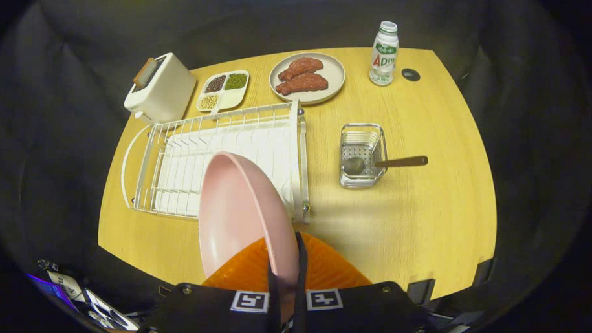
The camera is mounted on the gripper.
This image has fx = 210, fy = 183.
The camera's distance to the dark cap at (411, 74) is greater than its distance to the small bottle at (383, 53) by 110 millimeters.
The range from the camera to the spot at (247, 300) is 65 millimeters.
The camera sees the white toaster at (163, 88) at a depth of 453 millimeters.
